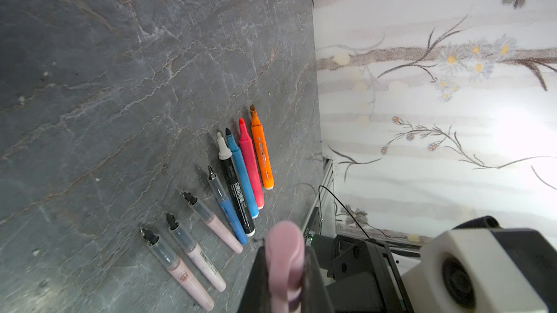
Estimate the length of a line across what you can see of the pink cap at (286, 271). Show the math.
True size ≈ 1.0 cm
Edges: (267, 271), (303, 271)
Apparent size = 303 − 267 = 36 px
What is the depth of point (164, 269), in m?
0.184
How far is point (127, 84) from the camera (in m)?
0.153
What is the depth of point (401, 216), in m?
0.753
